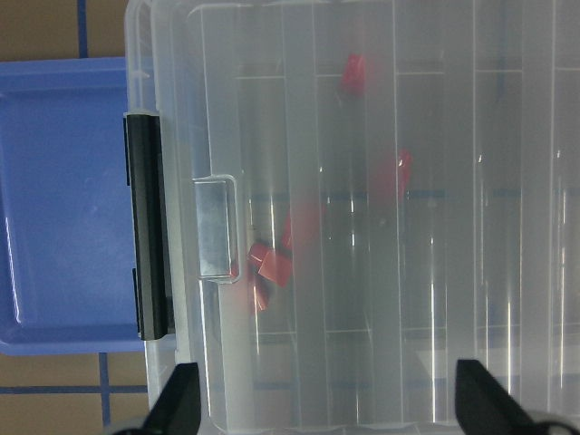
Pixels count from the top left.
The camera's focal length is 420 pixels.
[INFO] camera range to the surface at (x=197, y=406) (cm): 14
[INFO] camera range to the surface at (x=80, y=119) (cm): 49
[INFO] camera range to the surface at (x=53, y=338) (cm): 51
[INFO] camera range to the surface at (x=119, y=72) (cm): 46
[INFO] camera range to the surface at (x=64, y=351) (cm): 50
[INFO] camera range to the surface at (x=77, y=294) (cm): 51
